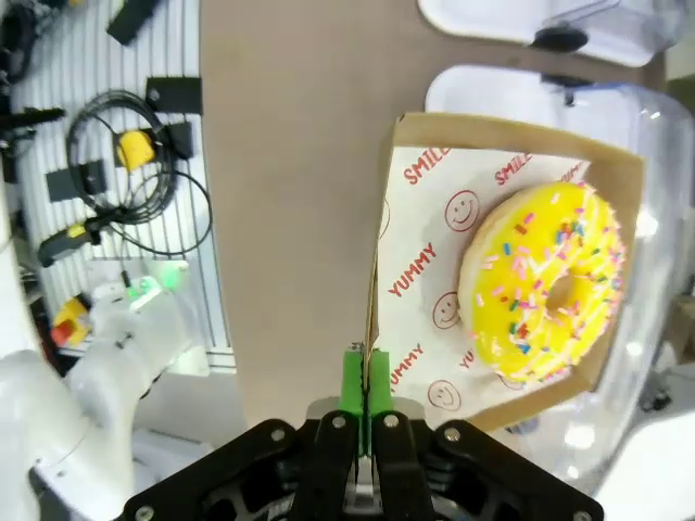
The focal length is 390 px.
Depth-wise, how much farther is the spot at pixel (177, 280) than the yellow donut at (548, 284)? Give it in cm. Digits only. 51.6
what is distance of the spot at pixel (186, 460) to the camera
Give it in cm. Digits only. 174.3
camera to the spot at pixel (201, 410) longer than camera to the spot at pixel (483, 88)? Yes
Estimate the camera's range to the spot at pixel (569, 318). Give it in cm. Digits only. 15.5
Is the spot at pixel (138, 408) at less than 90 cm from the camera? No
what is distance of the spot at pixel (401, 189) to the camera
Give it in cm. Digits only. 14.4
